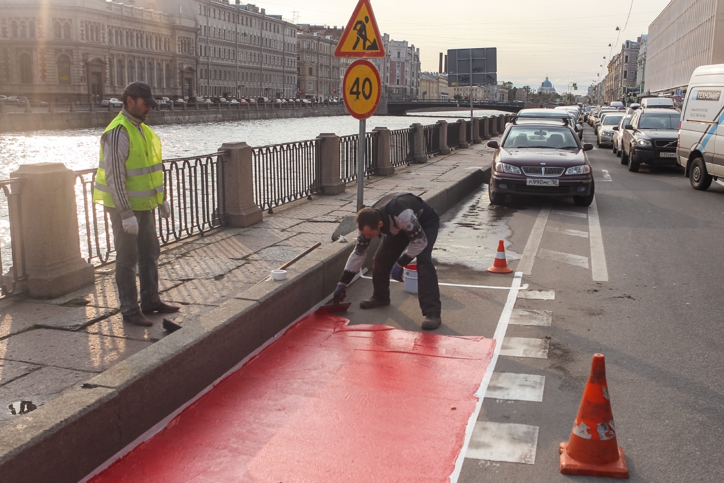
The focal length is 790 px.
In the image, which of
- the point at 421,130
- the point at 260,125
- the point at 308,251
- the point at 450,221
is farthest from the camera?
the point at 260,125

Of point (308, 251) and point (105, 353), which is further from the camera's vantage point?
point (308, 251)

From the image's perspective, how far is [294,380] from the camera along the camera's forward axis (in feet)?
16.8

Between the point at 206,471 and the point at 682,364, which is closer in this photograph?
the point at 206,471

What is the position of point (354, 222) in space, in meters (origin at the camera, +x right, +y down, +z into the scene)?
(-0.08, -0.21, 8.93)

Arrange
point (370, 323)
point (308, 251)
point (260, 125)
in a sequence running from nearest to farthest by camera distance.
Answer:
point (370, 323) < point (308, 251) < point (260, 125)

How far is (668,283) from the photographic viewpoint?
307 inches

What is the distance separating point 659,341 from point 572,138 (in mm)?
9367

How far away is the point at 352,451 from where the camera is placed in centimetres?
406

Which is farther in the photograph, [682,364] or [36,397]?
[682,364]

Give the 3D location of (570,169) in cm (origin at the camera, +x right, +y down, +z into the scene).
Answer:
(357, -123, 1337)

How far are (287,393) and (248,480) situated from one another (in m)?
1.16

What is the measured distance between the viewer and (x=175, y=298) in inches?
257

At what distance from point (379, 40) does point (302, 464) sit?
5637mm

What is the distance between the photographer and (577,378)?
201 inches

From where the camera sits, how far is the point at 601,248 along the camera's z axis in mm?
9826

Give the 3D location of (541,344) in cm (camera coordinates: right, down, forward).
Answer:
(134, 77, 582)

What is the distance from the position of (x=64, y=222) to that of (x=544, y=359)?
4015 mm

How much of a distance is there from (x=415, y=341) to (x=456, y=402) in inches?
50.0

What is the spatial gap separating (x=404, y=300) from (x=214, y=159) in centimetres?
463

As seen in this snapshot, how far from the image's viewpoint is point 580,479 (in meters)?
3.74

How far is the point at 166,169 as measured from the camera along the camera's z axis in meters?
9.44

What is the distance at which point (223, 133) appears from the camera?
58.0 m
